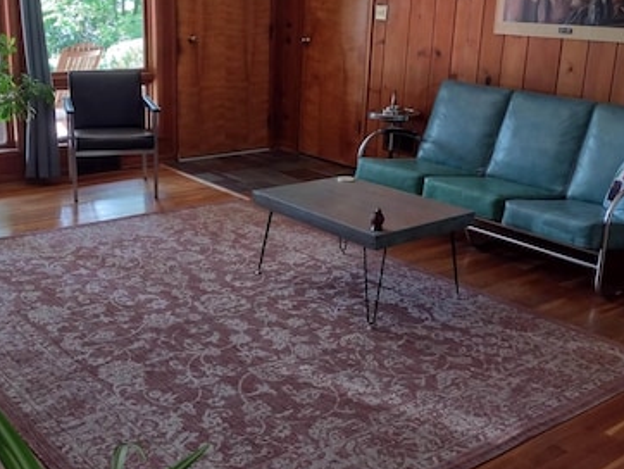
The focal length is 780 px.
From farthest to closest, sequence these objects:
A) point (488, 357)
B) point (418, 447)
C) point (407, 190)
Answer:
1. point (407, 190)
2. point (488, 357)
3. point (418, 447)

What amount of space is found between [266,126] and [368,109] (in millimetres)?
1159

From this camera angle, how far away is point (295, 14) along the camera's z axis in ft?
21.1

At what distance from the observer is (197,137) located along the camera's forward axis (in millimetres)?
6366

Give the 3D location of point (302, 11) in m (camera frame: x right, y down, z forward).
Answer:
(-0.08, -1.83, 6.36)

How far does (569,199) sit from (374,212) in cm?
137

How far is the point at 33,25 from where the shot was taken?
513 centimetres

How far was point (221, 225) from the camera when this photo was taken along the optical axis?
15.3 feet

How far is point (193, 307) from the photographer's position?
3479mm

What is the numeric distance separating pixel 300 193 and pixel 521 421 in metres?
1.57

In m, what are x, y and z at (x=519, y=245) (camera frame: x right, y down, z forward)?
(1.12, 0.06, 4.28)

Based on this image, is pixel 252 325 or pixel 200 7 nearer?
pixel 252 325

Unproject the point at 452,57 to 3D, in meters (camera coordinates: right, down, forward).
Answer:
(0.94, -1.19, 5.29)

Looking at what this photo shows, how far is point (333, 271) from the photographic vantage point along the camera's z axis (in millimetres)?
4000

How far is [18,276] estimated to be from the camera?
373 cm

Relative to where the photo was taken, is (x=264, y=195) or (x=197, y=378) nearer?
(x=197, y=378)

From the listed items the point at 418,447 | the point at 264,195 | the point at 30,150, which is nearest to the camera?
the point at 418,447

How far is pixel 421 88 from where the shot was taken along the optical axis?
5567 mm

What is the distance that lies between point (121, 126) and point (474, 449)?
11.8ft

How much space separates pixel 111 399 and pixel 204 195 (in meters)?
2.75

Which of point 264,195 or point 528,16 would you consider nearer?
point 264,195

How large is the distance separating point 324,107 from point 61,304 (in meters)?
3.43

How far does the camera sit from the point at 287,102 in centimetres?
671
